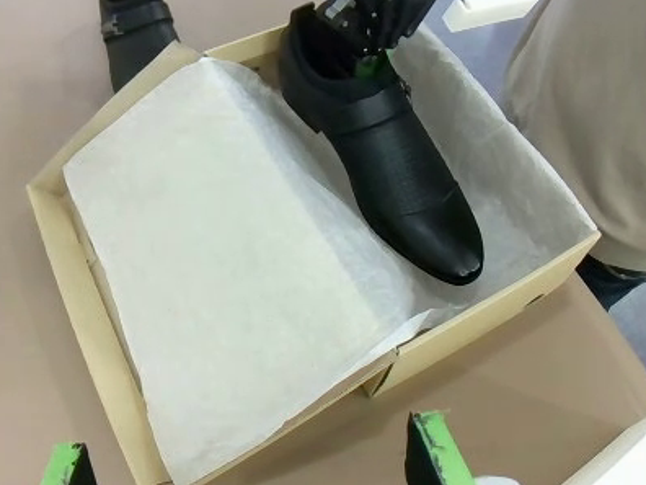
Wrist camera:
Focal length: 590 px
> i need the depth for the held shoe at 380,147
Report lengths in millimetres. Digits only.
446
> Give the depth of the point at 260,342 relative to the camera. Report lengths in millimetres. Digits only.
396
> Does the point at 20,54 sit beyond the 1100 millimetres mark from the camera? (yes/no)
no
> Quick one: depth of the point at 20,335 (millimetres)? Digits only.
519
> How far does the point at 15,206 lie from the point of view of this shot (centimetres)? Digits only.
59.4
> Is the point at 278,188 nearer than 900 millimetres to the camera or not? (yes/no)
yes
